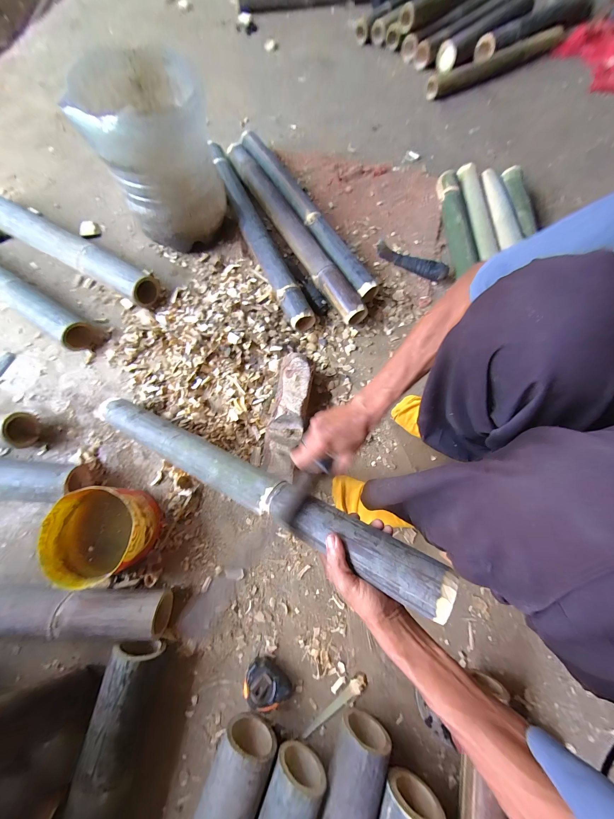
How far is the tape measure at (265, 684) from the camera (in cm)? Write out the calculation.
Opposite edges: (265, 655), (265, 713)
Actual span ≈ 9.8 cm
Span in the image = 713 - 655 = 58 px
Focal length ≈ 270 px
Distance = focal length · actual span / span in the image = 270 · 9.8 / 58 = 45.6 cm
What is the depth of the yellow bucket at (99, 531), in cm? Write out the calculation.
Opposite edges: (37, 538), (158, 538)
Actual span ≈ 21.9 cm
Span in the image = 158 - 37 = 121 px
Distance = focal length · actual span / span in the image = 270 · 21.9 / 121 = 48.9 cm
